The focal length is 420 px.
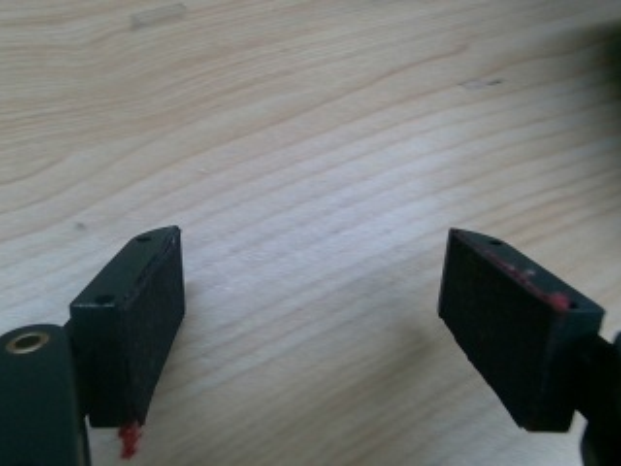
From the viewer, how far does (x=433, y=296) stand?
0.121 m

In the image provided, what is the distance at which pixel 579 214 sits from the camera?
0.473 ft

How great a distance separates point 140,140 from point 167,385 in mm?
75

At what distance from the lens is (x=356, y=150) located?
0.463 feet

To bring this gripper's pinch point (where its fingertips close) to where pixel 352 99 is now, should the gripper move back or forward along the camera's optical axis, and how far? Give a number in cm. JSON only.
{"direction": "forward", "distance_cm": 3.8}

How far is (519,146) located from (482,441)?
0.328ft

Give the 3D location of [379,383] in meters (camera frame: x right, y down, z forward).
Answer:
(0.017, 0.038, 0.107)

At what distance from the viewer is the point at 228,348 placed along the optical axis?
0.104 metres

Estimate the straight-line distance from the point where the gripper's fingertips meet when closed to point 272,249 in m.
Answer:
0.011

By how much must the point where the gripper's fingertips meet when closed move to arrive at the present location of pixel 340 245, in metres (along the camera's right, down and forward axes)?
(0.009, -0.004, 0.009)

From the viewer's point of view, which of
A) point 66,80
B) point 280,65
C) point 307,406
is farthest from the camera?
point 280,65

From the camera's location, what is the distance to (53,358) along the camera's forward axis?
0.058 metres

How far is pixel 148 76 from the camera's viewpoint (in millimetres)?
141

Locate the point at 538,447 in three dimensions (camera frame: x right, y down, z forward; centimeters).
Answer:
(5.4, 5.1, 10.5)

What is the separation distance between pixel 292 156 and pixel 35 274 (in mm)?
81

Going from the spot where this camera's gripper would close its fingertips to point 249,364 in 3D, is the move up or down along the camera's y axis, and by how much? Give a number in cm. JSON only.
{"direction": "down", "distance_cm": 2.5}

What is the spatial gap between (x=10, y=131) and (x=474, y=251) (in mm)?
133

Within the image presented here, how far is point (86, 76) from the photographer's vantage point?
0.136 m

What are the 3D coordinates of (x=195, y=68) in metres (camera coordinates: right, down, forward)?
(-0.041, -0.058, 0.146)

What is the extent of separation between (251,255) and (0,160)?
8.0cm

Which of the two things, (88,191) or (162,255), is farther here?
(88,191)

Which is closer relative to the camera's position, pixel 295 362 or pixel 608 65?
pixel 295 362

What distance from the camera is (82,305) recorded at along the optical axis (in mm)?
61

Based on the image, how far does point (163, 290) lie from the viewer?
0.260 feet

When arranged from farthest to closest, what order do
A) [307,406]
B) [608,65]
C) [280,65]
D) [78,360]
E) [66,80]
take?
[608,65]
[280,65]
[66,80]
[307,406]
[78,360]

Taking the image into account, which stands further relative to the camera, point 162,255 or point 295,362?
point 295,362

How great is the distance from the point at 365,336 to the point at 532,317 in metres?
0.052
